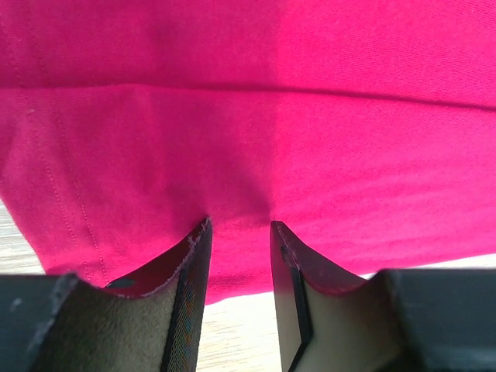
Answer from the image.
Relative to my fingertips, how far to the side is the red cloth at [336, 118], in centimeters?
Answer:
Right 4.2 cm.
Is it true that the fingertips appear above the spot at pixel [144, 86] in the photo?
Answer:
No.
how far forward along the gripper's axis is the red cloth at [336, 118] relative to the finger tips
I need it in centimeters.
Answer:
About 2.5 cm.
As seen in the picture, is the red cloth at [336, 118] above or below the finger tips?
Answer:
Above.
